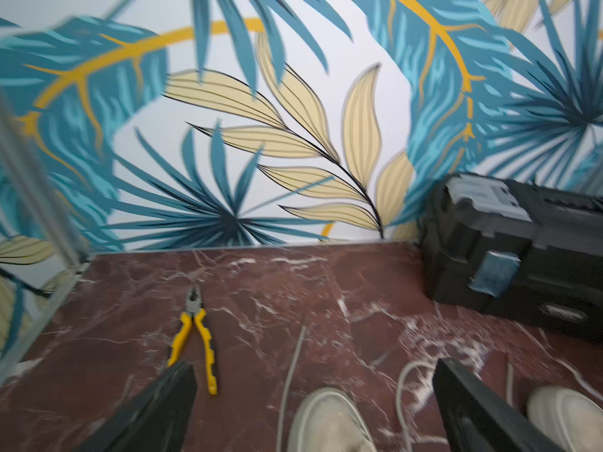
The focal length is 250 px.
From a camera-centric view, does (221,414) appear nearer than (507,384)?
Yes

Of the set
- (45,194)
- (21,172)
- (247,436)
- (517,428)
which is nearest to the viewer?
(517,428)

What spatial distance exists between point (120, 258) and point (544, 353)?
2.552 ft

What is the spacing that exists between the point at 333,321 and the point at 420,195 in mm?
351

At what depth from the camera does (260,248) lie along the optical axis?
1.828ft

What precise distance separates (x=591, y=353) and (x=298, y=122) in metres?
0.625

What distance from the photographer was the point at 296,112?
452 mm

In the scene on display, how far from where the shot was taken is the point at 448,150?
0.533 metres

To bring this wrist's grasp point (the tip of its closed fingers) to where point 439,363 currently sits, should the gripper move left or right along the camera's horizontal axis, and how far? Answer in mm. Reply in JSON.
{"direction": "right", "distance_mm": 47}

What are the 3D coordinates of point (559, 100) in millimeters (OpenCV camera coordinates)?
(542, -248, 503)

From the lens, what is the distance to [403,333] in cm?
41.7

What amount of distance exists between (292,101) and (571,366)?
0.613 metres

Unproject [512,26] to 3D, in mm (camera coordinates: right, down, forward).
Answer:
(369, -327, 423)

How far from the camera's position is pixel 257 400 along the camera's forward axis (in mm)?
333

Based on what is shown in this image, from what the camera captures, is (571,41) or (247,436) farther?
(571,41)

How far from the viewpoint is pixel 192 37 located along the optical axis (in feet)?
1.235

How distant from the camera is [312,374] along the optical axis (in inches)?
14.17

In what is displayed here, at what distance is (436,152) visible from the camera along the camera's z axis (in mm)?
532

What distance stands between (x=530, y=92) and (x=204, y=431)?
776 mm

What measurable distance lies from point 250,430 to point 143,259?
369mm

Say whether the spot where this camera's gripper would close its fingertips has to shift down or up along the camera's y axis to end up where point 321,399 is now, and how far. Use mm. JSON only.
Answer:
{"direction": "down", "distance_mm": 136}

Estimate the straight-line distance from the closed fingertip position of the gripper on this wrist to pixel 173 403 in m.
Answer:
0.048

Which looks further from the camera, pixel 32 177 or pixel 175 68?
pixel 32 177

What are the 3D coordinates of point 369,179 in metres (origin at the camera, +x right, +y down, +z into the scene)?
(0.150, -0.094, 0.544)

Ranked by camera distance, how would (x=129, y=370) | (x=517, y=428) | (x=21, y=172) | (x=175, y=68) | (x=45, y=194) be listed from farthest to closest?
(x=45, y=194) > (x=21, y=172) > (x=175, y=68) > (x=129, y=370) > (x=517, y=428)

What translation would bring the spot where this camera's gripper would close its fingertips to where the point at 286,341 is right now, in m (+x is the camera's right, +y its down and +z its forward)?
(-0.027, 0.118, 0.301)

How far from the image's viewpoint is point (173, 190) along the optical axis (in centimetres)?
50.1
